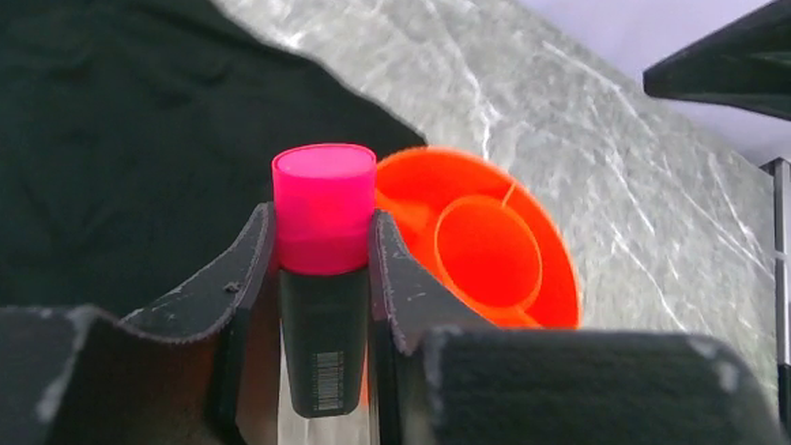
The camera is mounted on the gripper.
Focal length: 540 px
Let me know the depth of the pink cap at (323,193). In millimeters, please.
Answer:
Around 126 millimeters.
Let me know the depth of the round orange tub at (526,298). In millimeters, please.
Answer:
Around 267 millimeters.
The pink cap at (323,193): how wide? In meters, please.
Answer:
Around 0.025 meters.
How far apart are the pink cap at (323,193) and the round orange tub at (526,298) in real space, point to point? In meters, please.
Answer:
Around 0.180 meters.
